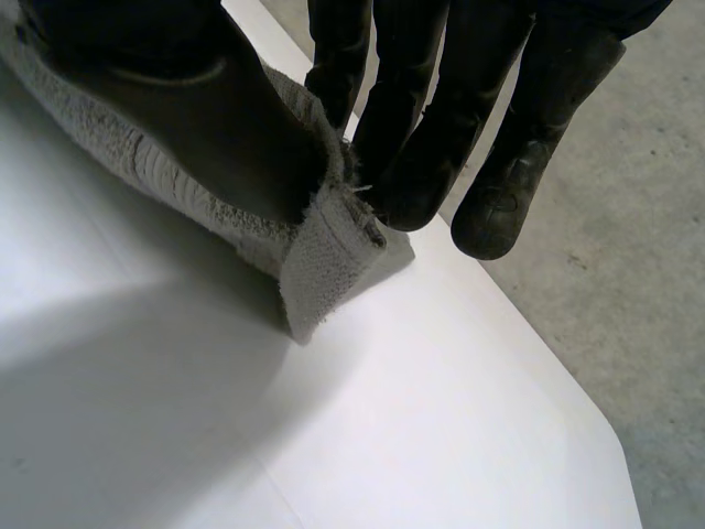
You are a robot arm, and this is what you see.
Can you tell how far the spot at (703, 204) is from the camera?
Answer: 0.526 metres
